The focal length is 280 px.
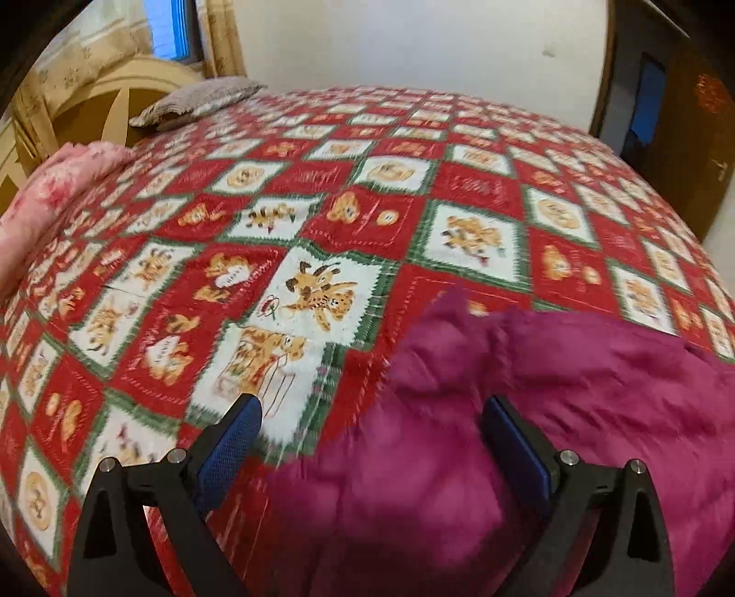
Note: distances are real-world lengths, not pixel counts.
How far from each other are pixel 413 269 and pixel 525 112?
1.08m

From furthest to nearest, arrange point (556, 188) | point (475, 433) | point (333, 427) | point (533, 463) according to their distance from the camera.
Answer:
point (556, 188) > point (333, 427) > point (475, 433) > point (533, 463)

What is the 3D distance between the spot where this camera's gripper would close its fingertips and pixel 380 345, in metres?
0.03

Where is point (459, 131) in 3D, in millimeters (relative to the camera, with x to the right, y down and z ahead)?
(161, -334, 413)

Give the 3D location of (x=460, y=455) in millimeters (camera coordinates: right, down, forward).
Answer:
(34, 52, 94)

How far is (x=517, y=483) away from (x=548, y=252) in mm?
205

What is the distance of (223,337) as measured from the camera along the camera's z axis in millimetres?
160

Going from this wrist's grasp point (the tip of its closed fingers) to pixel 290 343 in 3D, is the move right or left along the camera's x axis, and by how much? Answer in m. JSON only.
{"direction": "left", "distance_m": 0.045}

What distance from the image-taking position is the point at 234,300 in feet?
0.59

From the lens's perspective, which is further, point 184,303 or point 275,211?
point 275,211

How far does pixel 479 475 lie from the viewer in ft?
0.28

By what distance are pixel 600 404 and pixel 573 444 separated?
23 millimetres

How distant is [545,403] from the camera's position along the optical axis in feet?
0.34

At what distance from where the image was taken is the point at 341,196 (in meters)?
0.25

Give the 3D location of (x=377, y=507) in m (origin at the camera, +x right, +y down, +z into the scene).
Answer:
(0.002, 0.066, 0.081)

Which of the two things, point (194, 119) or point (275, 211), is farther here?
point (194, 119)

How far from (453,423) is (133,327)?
0.23 meters

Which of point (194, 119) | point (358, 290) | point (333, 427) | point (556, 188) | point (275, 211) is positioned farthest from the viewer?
point (194, 119)

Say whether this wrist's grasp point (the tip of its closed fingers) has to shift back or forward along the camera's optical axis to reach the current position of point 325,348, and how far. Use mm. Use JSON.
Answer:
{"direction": "forward", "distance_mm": 22}

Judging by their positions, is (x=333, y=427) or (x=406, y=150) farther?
(x=406, y=150)

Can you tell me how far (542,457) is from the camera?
0.214ft

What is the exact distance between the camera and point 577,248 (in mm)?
214

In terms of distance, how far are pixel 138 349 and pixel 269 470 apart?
0.453 ft

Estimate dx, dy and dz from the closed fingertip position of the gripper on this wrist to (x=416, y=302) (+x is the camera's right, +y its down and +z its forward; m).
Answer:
(0.029, -0.043, 0.043)

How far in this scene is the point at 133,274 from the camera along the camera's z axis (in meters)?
0.20

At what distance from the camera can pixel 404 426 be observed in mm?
104

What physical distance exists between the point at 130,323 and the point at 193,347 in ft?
0.27
